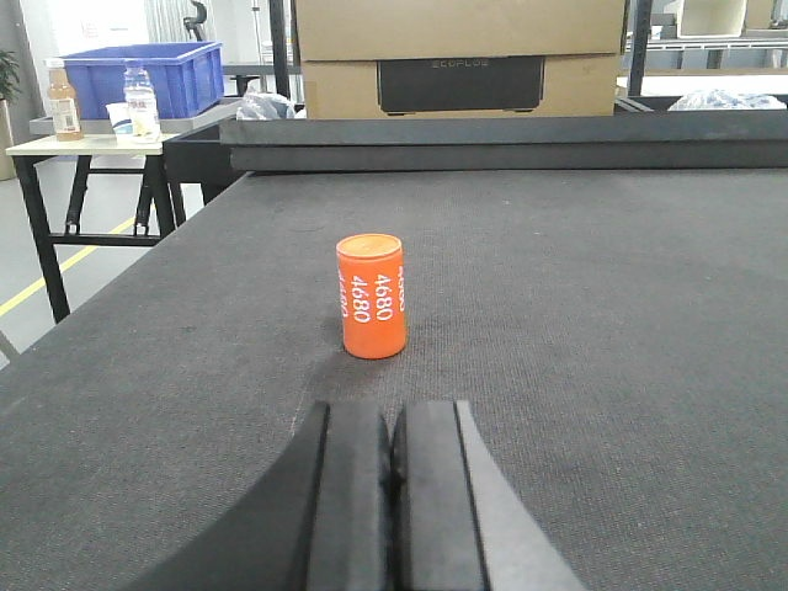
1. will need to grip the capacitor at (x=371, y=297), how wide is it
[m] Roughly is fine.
approx. 0.04 metres
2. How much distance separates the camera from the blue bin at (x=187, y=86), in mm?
approx. 1537 millimetres
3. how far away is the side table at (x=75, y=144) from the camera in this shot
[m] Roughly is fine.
approx. 1.45 metres
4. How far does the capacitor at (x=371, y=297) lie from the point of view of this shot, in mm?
approx. 411 millimetres
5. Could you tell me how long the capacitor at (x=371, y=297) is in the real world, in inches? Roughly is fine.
approx. 3 inches
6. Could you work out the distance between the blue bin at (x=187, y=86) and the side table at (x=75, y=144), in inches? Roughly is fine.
approx. 12 inches
